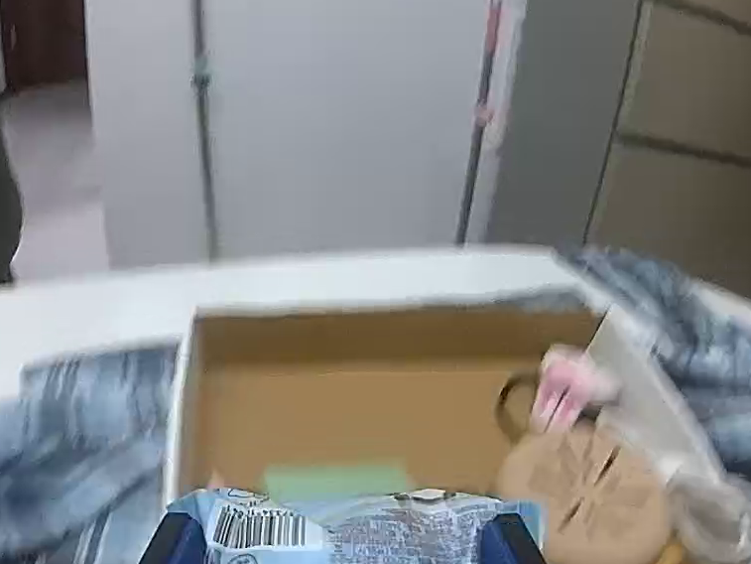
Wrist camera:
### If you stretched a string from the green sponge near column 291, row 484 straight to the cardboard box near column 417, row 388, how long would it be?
10.0 centimeters

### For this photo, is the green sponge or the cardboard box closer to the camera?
the green sponge

